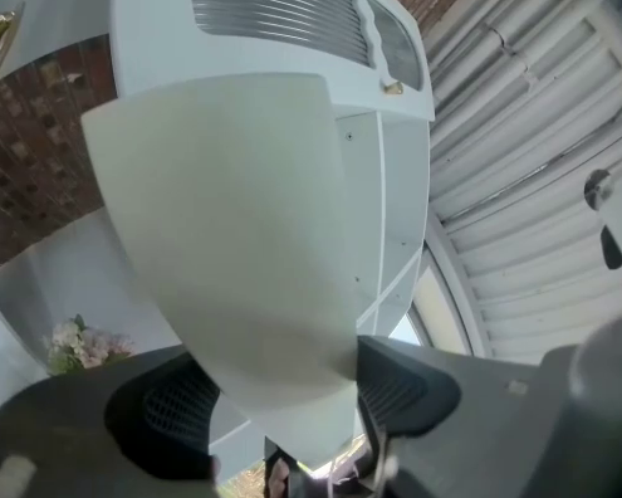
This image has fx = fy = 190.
[INFO] the point at (363, 179) depth (from camera): 32 centimeters.
[INFO] deeper object, the point at (444, 254) vs the point at (400, 215): The point at (444, 254).
[INFO] farther of the point at (279, 74) and the point at (406, 229): The point at (406, 229).
